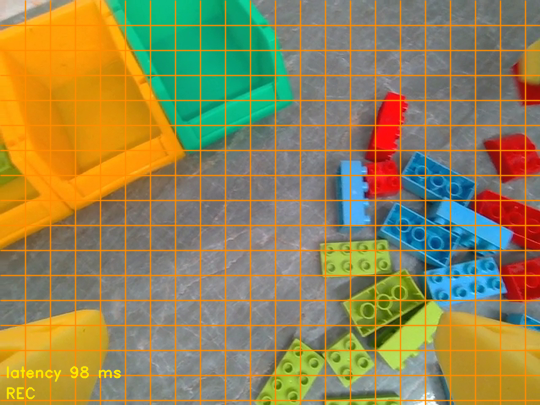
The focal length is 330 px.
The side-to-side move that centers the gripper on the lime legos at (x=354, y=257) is 79 mm right.
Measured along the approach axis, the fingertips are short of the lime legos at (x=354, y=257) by 188 mm.
